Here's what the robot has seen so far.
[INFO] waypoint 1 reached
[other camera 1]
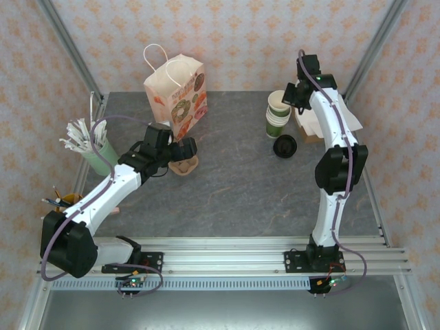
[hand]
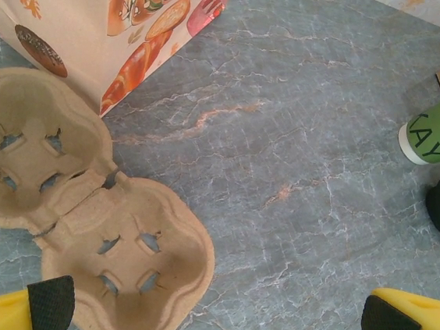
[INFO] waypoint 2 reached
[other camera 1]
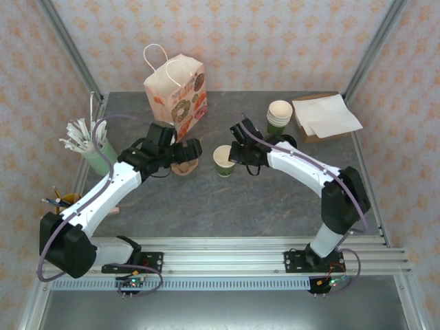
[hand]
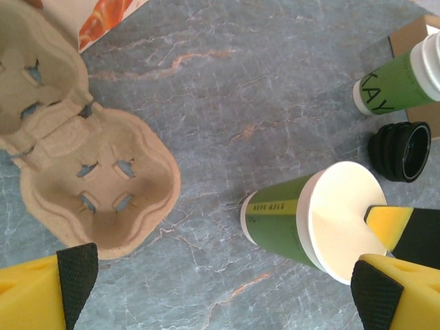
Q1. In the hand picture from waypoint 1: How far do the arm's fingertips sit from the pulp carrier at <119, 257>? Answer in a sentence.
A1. It's 17.1 cm.

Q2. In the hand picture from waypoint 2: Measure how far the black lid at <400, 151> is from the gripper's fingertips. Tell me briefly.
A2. My estimate: 37.8 cm.

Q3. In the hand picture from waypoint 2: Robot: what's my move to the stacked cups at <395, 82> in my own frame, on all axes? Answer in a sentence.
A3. I'd say 23.7 cm right, 1.5 cm up and 31.2 cm forward.

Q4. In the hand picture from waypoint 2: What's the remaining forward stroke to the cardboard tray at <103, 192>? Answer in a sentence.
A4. I'd say 14.0 cm.

